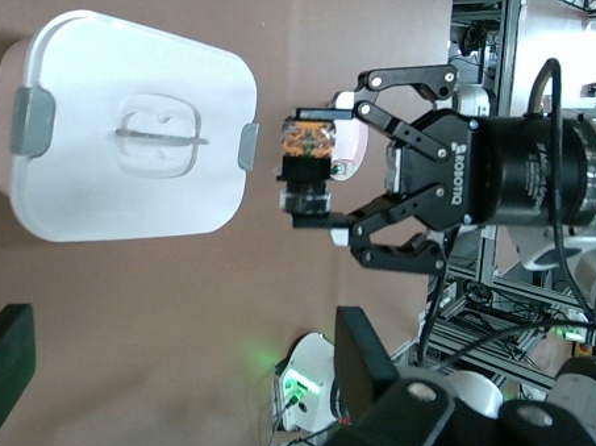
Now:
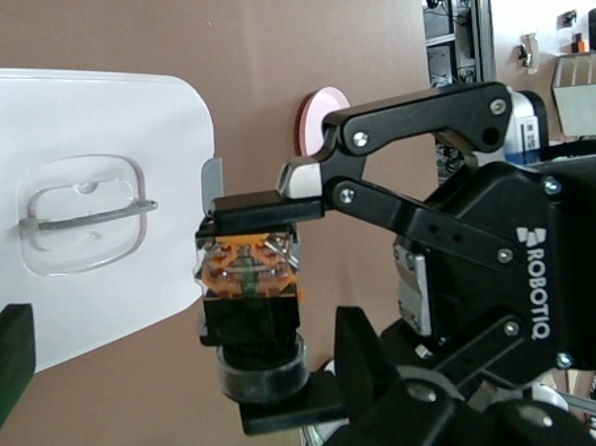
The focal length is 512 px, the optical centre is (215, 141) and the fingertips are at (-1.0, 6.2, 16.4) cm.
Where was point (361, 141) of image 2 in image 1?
[377, 82]
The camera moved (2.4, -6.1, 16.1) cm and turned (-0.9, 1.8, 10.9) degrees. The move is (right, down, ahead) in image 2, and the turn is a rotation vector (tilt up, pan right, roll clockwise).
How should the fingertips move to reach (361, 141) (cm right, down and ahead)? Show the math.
In image 1: (377, 82)
Lens distortion: small
With the camera's turn undone = (377, 82) rotated by (0.9, -1.8, -10.9) degrees = (345, 47)
Parallax in y = 47 - 141 = -94 px
Pixels from centre = 47 - 141 = -94 px
Depth = (focal length * move down - pixels from centre * move ahead) / parallax = (512 * (-6.1) - (-94) * 16.1) / (-94) = (-3123.2 - (-1513.4)) / (-94) = -1609.8 / (-94) = 17.1 cm
Right of the camera = (x - centre x) * depth / focal length = (361 - 215) * 17.1 / 512 = 4.9 cm
Down from the camera = (y - centre y) * depth / focal length = (141 - 141) * 17.1 / 512 = 0.0 cm
From the fingertips = (right, down, depth) - fingertips = (4.9, 0.0, 17.1) - (-1.0, 6.2, 16.4) = (5.9, -6.2, 0.7) cm
Would the fingertips close on that exact spot? no
